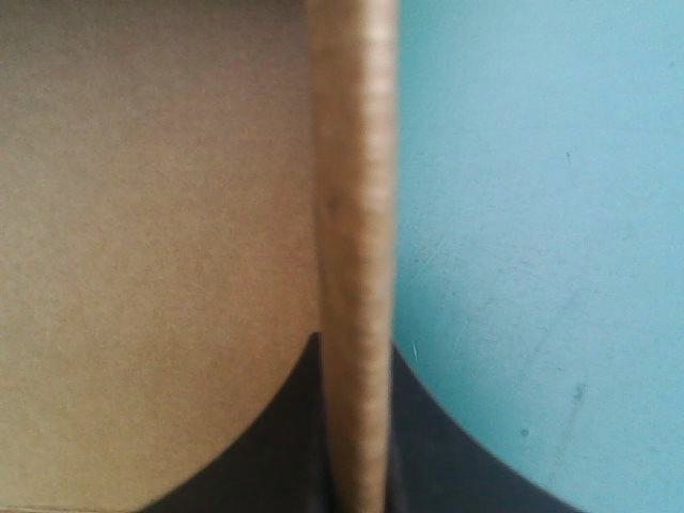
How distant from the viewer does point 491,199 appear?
0.35 m

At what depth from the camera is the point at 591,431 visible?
0.30 metres

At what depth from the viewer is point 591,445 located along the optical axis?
298 mm

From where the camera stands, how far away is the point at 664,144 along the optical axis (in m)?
0.33

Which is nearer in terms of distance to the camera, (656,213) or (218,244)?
(218,244)

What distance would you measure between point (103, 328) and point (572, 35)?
1.133 feet

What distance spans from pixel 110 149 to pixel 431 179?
235mm

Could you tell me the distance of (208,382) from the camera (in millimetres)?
176

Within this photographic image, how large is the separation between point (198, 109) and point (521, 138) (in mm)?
254

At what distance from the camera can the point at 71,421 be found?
18.2cm

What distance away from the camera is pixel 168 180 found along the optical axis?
165 mm

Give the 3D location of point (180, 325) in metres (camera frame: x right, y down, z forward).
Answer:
(-0.053, 0.031, 0.173)

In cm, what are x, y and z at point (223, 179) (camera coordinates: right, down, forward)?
(-3.6, -1.6, 16.4)

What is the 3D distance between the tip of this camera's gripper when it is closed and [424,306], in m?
0.22

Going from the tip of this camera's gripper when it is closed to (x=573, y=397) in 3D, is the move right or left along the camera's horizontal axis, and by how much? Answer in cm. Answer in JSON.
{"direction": "right", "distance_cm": 13.2}

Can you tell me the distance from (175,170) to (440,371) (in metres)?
0.22

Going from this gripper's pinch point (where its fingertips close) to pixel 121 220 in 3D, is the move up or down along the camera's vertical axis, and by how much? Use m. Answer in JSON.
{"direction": "up", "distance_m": 0.036}

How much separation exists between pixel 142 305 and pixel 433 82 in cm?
27.4

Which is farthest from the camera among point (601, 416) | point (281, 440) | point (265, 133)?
point (601, 416)

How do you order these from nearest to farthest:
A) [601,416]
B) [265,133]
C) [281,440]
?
[281,440] → [265,133] → [601,416]

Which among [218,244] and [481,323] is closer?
[218,244]

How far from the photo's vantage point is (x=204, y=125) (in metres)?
0.16

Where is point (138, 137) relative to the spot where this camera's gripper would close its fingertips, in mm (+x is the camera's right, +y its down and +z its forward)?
(-63, -61, 40)

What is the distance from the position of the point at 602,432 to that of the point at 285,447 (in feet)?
0.93

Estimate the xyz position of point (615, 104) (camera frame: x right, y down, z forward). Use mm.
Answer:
(178, -83, 347)

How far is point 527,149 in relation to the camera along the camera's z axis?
35.0 centimetres
